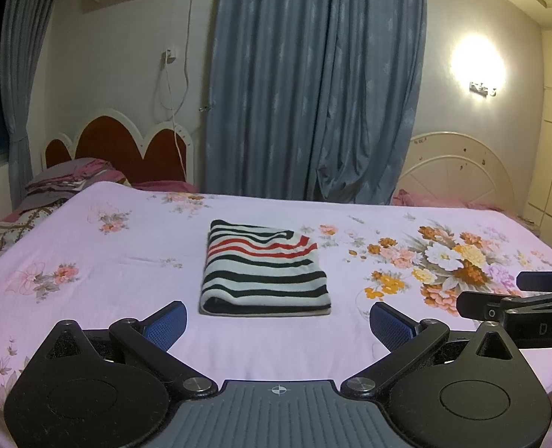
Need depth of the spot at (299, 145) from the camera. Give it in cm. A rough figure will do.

182

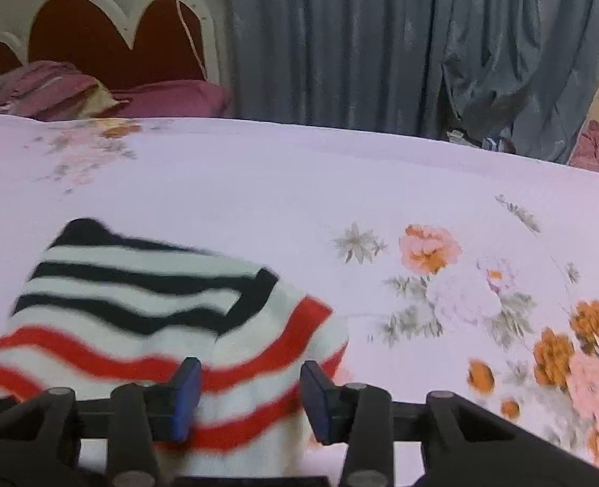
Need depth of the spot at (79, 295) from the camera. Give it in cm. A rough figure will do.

22

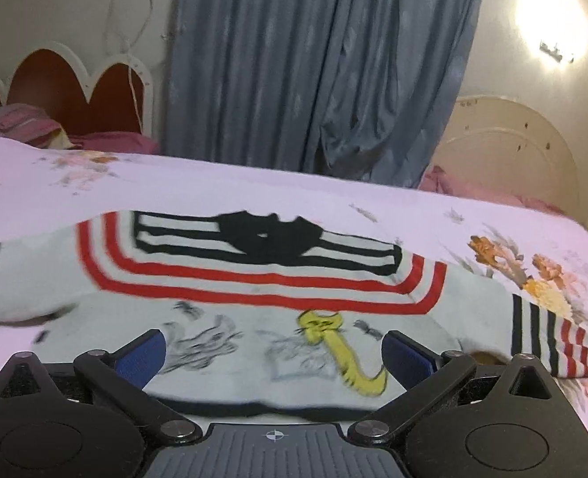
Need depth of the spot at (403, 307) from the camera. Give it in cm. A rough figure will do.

36

